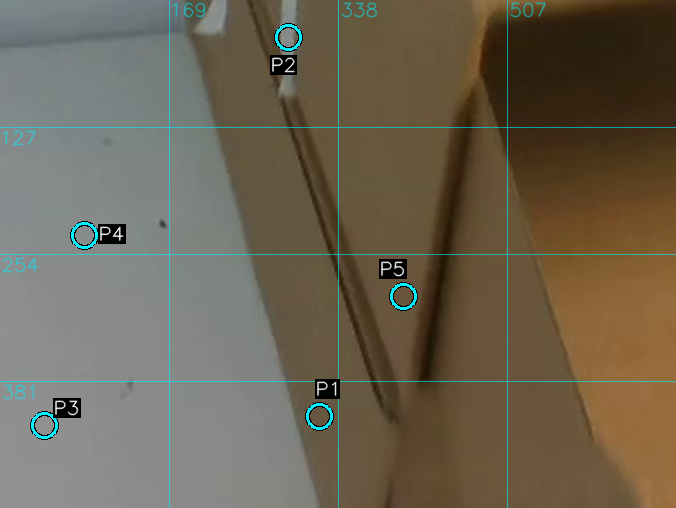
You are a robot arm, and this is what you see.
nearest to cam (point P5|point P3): Point P5
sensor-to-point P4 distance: 61.3 cm
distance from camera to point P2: 45.5 cm
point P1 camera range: 49.8 cm
